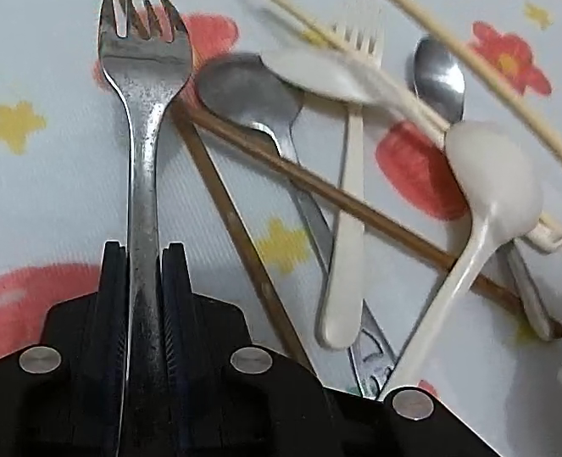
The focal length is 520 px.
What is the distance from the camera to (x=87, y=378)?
3.08 inches

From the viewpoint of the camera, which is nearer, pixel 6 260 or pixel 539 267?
pixel 6 260

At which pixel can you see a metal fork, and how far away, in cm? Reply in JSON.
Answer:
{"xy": [144, 95], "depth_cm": 14.6}

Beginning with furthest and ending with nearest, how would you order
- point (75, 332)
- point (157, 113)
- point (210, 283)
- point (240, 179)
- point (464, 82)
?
1. point (464, 82)
2. point (240, 179)
3. point (210, 283)
4. point (157, 113)
5. point (75, 332)

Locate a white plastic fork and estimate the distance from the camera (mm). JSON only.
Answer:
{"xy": [354, 180], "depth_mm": 200}

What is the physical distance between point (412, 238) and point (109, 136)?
12.0 cm

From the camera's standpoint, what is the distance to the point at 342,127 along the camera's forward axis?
8.35 inches

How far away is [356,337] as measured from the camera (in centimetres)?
17.3

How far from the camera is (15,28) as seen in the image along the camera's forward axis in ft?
0.648

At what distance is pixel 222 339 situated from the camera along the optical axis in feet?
0.308

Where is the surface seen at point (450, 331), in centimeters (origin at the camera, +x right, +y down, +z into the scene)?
(6.4, 3.9, 18.4)

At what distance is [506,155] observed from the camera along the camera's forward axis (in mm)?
192

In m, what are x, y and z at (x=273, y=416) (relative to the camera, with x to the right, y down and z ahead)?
(0.000, 0.028, 0.075)

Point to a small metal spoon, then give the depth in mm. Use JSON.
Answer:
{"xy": [439, 74], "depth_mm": 222}

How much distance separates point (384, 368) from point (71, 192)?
12.5 centimetres

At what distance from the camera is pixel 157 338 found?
11.3 cm

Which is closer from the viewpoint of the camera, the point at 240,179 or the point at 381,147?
the point at 240,179

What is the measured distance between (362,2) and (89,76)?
14.7 centimetres

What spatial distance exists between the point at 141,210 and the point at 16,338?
6.2cm

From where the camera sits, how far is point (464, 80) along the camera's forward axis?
244 mm
